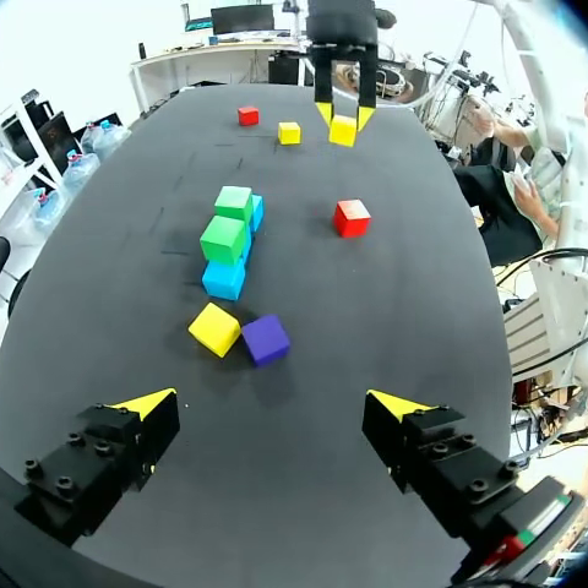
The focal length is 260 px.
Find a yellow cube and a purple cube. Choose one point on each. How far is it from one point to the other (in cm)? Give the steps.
Yellow cube: at (216, 330), depth ≈ 20.2 cm
Purple cube: at (267, 342), depth ≈ 19.8 cm
Gap across the image ≈ 4.2 cm
Depth gap = 20.2 - 19.8 = 0.4 cm
Distance = √(gap across the image² + depth gap²) = √(4.2² + 0.4²) = 4.2 cm
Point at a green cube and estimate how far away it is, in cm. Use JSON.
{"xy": [224, 235], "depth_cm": 20.8}
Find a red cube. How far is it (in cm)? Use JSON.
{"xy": [352, 217], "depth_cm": 25.5}
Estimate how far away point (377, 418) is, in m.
0.089
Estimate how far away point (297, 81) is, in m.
1.724
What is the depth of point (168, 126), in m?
0.434
